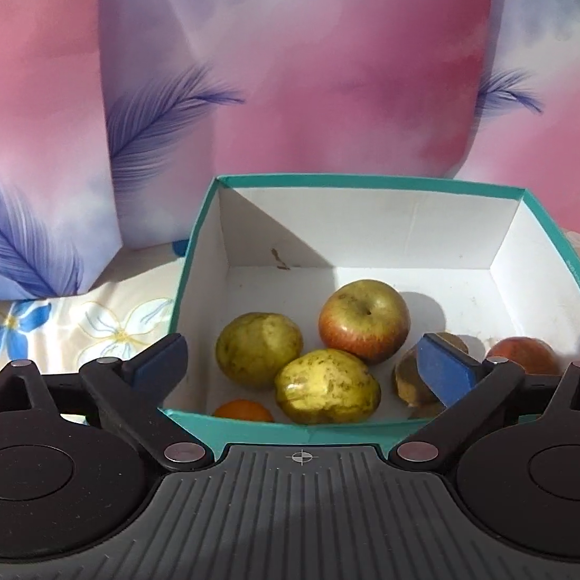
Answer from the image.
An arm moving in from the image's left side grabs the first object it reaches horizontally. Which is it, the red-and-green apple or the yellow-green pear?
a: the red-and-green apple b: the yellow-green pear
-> b: the yellow-green pear
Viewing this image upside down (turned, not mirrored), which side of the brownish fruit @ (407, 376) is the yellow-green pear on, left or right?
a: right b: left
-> a: right
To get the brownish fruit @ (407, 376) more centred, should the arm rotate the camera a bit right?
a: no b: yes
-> b: yes
